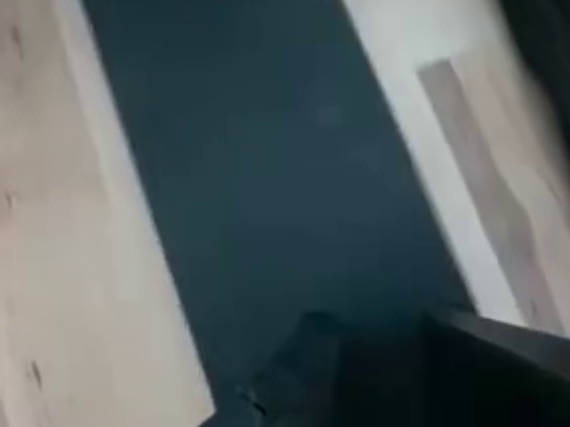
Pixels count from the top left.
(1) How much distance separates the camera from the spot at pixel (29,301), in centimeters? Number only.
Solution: 17.8
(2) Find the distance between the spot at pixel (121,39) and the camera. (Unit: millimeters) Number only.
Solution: 189
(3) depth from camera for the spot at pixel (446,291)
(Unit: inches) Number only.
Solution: 6.3
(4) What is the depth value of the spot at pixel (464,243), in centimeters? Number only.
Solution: 16.3
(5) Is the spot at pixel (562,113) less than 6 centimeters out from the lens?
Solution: no
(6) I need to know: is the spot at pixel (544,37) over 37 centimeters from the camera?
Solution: no
